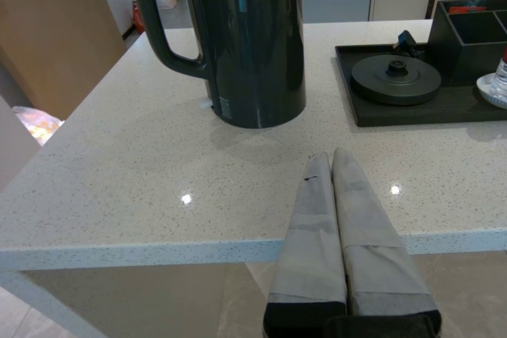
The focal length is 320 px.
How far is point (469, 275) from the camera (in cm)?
119.9
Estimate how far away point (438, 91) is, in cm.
49.4
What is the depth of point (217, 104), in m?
0.444
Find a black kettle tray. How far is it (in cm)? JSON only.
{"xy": [458, 106], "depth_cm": 47.3}
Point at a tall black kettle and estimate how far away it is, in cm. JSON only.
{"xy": [247, 62], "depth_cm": 38.8}
